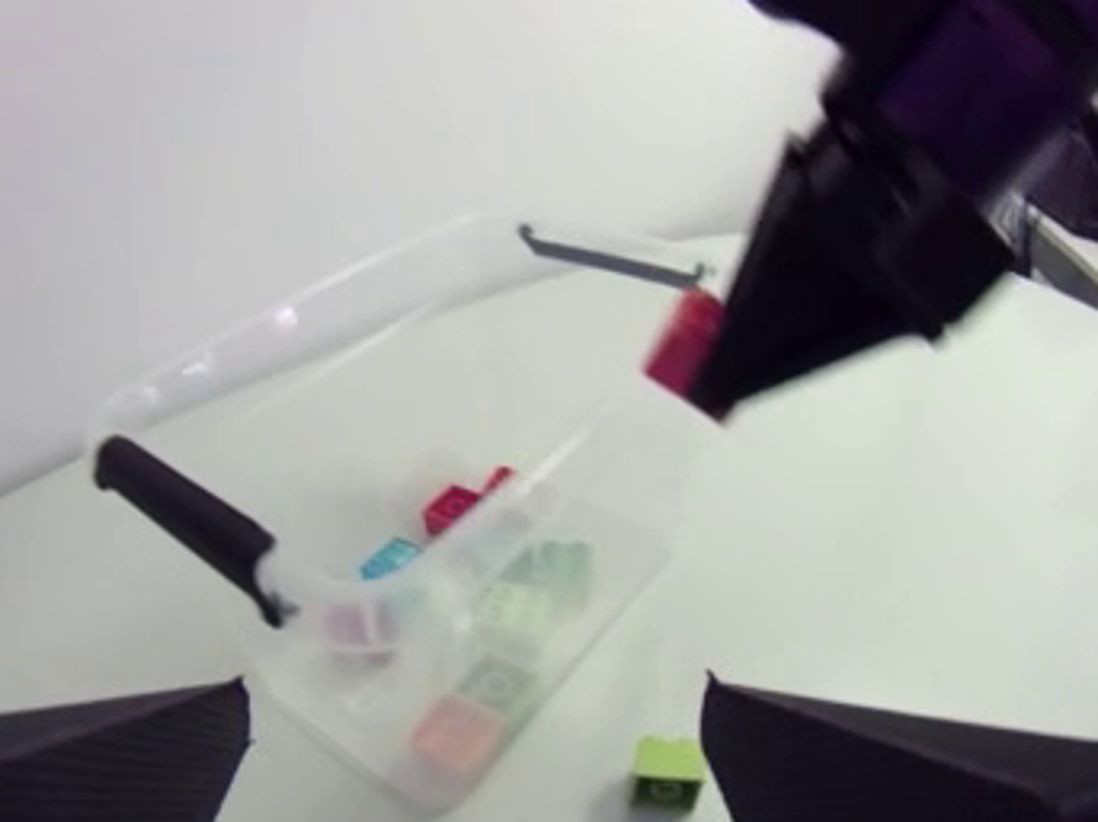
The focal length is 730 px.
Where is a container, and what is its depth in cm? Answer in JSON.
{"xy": [414, 455], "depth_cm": 51.8}
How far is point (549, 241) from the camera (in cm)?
40.6
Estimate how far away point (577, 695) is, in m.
0.363
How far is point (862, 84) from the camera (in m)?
0.128
